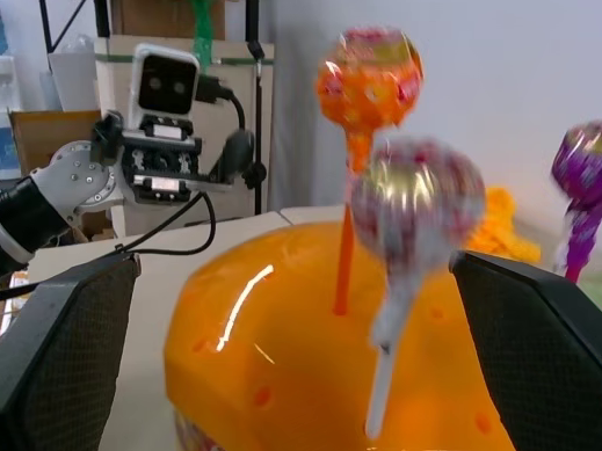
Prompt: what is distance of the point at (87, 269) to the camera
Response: 82 millimetres

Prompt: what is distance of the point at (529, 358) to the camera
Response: 75 millimetres

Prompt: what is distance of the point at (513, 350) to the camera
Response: 80 millimetres

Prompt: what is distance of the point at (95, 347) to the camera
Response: 74 millimetres

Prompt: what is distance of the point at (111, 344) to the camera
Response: 82 millimetres

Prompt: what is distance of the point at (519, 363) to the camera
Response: 78 millimetres

